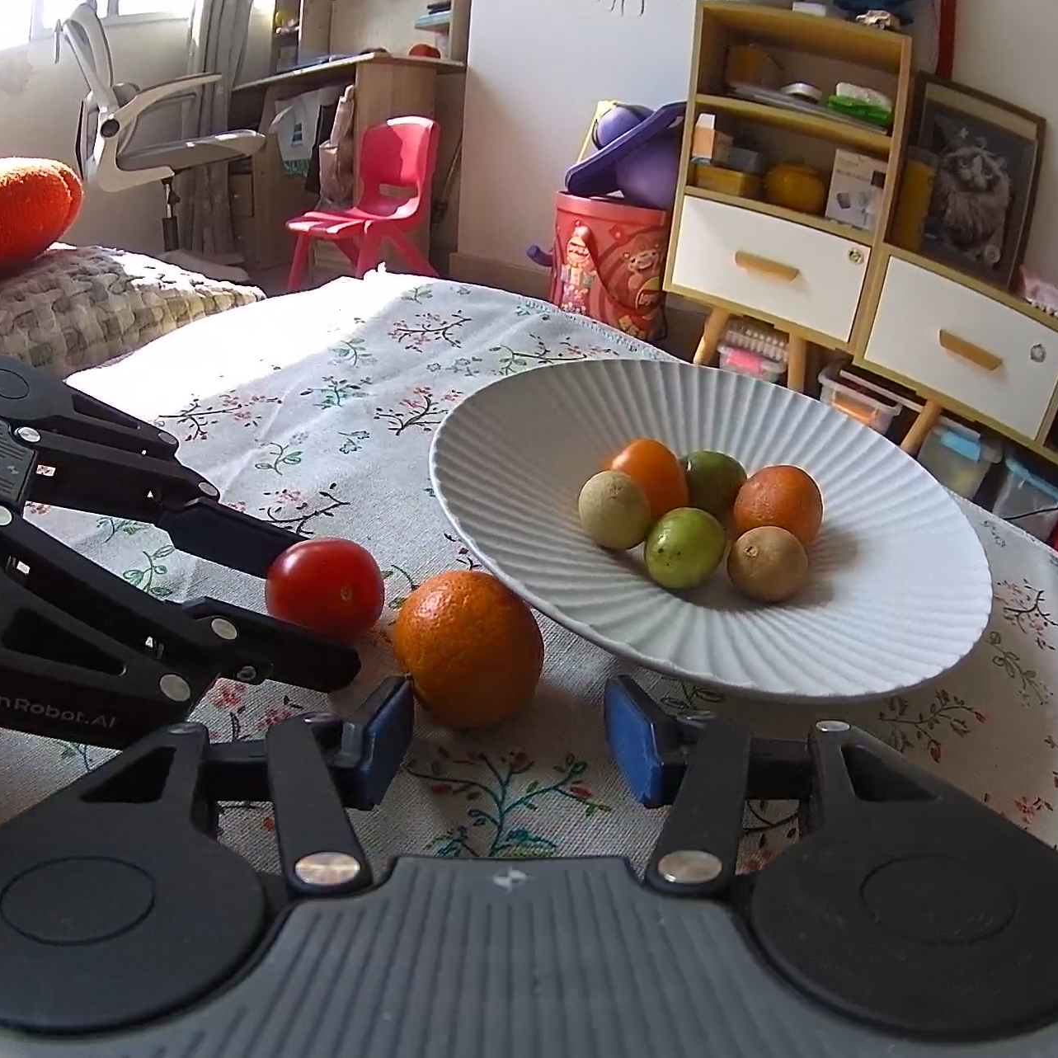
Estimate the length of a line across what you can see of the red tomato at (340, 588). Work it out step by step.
Actual span ≈ 3.5 cm
Endpoints: (270, 567), (382, 601)
Span in pixels = √((382 - 270)² + (601 - 567)²) = 117 px
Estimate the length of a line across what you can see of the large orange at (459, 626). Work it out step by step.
Actual span ≈ 4.0 cm
Endpoints: (433, 577), (507, 716)
Span in pixels = √((507 - 433)² + (716 - 577)²) = 157 px
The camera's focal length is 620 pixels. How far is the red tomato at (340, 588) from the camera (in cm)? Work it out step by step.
Distance from the camera = focal length · actual span / span in pixels = 620 · 3.5 / 117 = 18.5 cm
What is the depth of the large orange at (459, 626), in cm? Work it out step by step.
Distance from the camera = focal length · actual span / span in pixels = 620 · 4.0 / 157 = 15.8 cm
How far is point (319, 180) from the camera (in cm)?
140.4
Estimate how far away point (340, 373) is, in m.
0.337
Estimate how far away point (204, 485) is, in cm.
17.6
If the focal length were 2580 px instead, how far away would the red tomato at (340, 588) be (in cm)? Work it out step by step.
Distance from the camera = focal length · actual span / span in pixels = 2580 · 3.5 / 117 = 77.2 cm
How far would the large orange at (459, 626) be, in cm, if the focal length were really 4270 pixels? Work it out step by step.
Distance from the camera = focal length · actual span / span in pixels = 4270 · 4.0 / 157 = 108.8 cm
